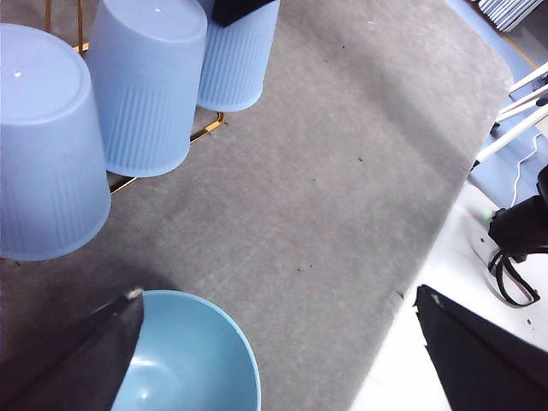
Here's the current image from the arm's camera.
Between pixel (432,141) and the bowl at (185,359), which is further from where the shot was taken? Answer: The more distant is pixel (432,141).
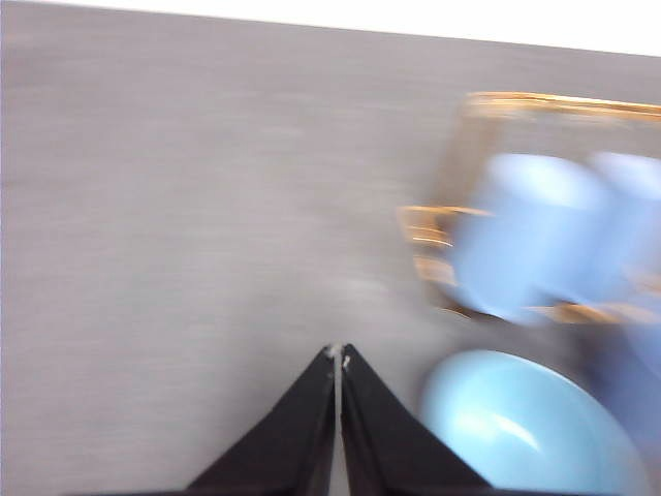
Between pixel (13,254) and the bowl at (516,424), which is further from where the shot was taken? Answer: The more distant is pixel (13,254).
